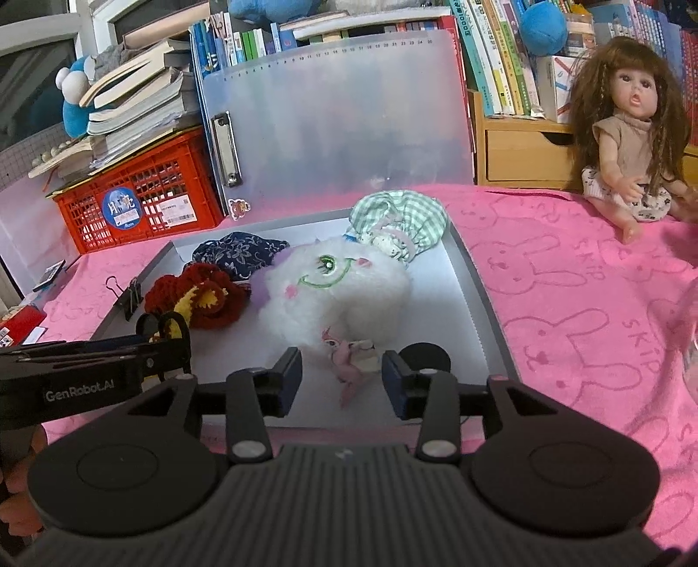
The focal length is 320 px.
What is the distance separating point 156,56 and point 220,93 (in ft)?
0.38

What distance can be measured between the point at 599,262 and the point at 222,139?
0.45 metres

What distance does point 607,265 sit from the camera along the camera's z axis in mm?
225

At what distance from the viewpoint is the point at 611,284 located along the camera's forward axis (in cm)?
20.7

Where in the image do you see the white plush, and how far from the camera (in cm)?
[336,287], 18.8 cm

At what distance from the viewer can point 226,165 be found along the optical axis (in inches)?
15.13

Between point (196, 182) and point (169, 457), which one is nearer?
point (169, 457)

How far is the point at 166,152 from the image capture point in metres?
0.39

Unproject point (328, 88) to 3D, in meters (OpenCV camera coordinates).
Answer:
(-0.021, -0.230, 0.347)

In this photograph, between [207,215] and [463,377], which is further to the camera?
[207,215]

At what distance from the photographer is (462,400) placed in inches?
3.28

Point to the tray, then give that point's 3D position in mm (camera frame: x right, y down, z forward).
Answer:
(475,297), at (84, 12, 200)

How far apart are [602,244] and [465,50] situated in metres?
0.30

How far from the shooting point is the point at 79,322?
0.30m

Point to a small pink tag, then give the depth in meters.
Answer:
(349, 364), 0.171 meters

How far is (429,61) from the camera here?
12.42 inches

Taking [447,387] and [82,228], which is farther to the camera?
[82,228]

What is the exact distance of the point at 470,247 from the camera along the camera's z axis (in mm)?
285

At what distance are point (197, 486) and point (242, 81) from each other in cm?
42.6

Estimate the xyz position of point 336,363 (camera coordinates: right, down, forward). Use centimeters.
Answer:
(-0.5, 4.6, 17.2)
